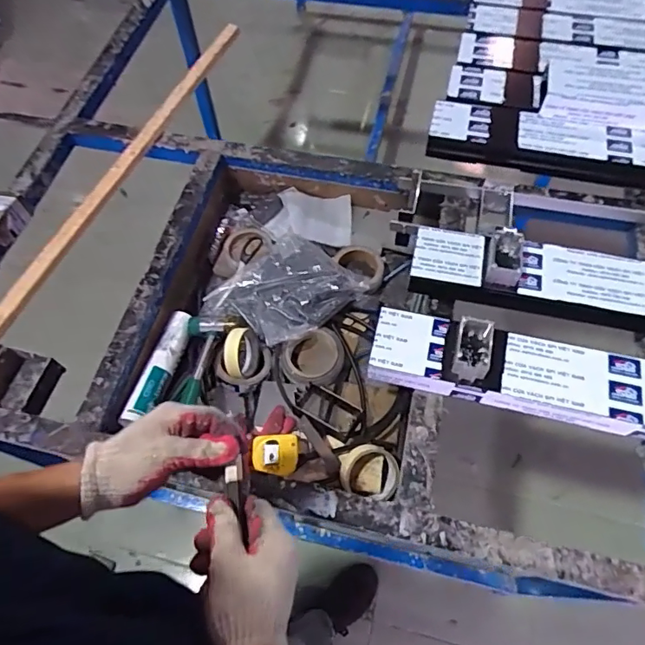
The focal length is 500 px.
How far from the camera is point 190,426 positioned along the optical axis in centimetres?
49.9

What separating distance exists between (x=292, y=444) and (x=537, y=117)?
755mm

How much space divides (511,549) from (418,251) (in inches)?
17.58

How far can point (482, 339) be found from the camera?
0.720 m

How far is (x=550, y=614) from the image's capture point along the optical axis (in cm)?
128.5

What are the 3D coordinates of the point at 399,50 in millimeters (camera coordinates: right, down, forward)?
(351, -1243, 2271)

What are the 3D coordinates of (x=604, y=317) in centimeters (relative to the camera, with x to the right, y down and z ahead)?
(42.7, -0.7, 75.1)

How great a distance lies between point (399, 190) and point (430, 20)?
1.902m

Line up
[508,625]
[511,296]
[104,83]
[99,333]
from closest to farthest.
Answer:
[511,296], [104,83], [508,625], [99,333]

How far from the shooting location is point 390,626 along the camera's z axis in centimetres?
130.0

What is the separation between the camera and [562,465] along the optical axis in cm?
141.7

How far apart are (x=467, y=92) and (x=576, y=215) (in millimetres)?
324

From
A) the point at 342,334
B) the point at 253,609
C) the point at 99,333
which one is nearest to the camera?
the point at 253,609

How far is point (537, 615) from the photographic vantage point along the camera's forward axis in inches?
50.61

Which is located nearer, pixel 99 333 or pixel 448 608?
pixel 448 608

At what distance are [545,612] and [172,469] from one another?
1.257 m

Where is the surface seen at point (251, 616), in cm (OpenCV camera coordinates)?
(-5.7, 23.6, 39.9)

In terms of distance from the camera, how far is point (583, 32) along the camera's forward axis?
41.85 inches

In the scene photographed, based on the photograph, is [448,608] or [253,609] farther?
[448,608]

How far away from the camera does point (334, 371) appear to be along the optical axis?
837mm

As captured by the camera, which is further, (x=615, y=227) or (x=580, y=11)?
(x=580, y=11)

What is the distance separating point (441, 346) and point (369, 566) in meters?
0.877

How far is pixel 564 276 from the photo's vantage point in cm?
77.4
